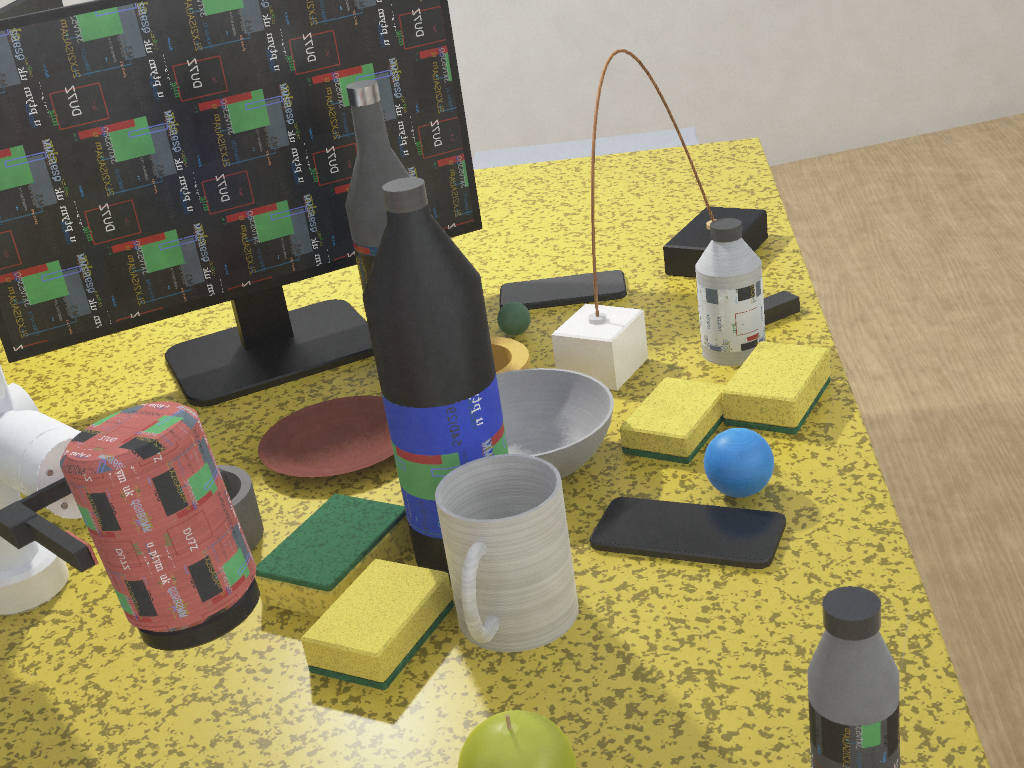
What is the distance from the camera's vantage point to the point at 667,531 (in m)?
1.042

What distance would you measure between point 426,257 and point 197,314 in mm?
746

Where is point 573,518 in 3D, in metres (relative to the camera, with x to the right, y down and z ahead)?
(0.051, 0.111, 1.091)

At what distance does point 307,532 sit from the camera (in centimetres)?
106.3

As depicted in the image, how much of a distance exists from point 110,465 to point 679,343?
71.5 cm

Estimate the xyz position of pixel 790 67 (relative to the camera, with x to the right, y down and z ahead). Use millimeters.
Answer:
(790, -898, 3750)

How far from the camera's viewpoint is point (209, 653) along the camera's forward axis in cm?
99.4

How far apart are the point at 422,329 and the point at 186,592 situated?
24.9 centimetres

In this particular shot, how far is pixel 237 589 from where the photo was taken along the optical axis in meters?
0.830

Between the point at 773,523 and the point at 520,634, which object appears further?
the point at 773,523

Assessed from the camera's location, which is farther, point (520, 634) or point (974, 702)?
point (974, 702)

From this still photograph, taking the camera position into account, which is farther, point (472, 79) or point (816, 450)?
point (472, 79)

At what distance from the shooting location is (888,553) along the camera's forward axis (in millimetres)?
991

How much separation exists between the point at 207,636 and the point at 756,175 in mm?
1169

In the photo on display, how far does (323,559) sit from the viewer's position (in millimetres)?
1025

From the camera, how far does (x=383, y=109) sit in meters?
1.413

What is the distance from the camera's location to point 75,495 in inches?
31.34
